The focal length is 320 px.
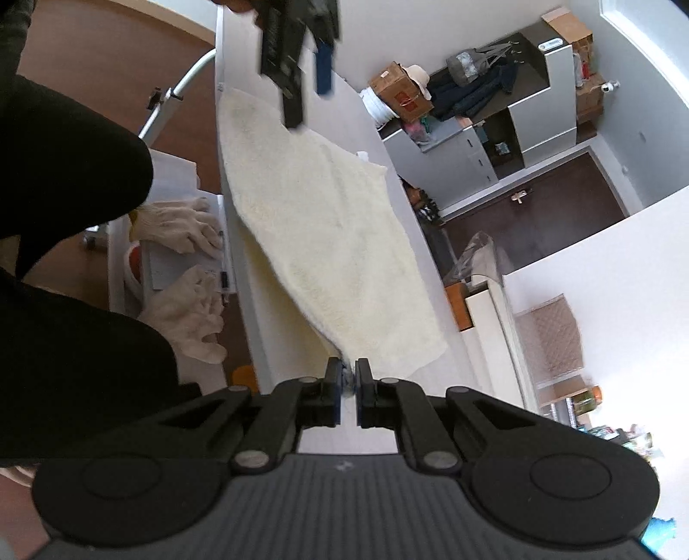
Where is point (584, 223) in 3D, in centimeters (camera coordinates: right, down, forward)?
(257.4, -72.6, 268.1)

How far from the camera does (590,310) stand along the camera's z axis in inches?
57.12

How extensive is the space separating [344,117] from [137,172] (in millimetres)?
320

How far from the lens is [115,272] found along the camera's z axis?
447 millimetres

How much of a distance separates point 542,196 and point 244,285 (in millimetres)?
3770

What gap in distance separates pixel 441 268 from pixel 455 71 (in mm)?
1825

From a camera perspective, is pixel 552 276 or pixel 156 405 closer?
pixel 156 405

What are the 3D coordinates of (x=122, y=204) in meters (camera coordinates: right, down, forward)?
(-0.287, -0.111, 0.327)

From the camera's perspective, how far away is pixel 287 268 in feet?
0.644

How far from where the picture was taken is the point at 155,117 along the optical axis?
1.242 ft

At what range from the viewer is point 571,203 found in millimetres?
2779

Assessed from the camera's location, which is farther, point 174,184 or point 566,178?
point 566,178

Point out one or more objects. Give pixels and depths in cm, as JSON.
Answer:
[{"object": "table", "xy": [266, 344], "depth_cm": 17.0}, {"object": "towel", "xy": [327, 233], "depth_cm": 26.3}]

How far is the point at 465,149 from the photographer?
2472mm

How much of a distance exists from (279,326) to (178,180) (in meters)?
0.465

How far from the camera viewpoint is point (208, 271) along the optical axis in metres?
0.478

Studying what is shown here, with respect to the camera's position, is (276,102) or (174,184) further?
(174,184)

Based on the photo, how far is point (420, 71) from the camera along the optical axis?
1.800 m
